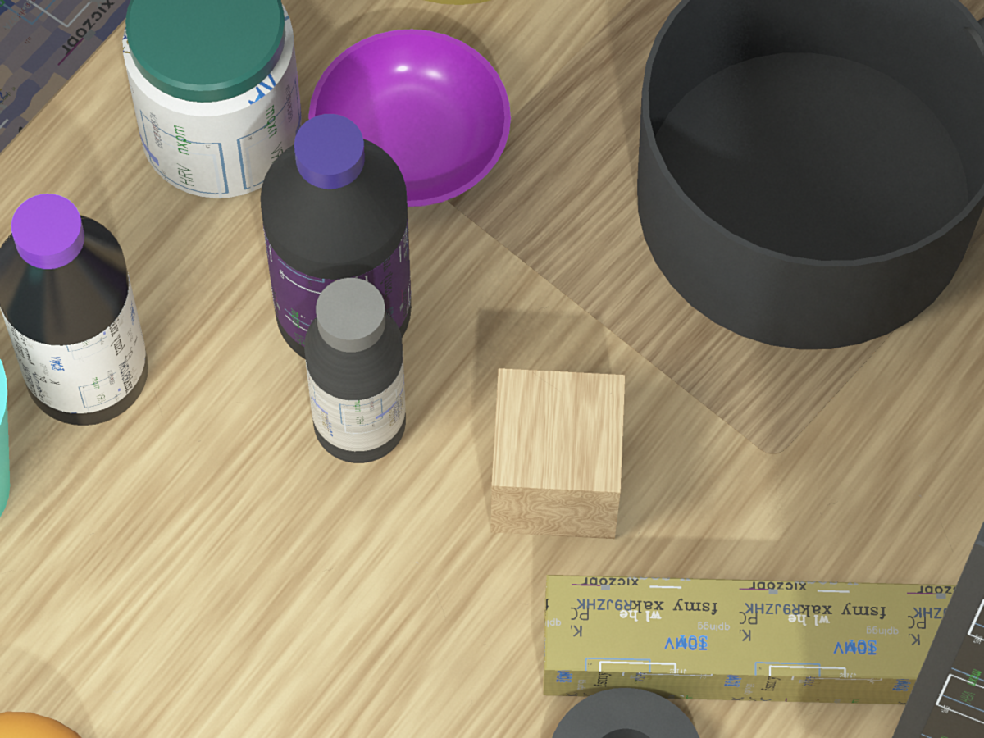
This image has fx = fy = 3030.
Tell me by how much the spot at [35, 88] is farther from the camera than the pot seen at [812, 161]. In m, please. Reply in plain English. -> Roughly 0.93 m.
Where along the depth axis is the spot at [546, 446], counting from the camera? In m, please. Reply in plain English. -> About 1.37 m.
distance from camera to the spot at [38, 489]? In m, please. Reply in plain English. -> 1.42 m or so.
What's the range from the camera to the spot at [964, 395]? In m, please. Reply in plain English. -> It's 1.44 m away.
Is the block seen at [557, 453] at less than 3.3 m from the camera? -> Yes
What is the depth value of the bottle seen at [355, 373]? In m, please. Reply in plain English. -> Close to 1.34 m.
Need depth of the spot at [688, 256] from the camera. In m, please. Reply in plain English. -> 1.42 m from the camera.
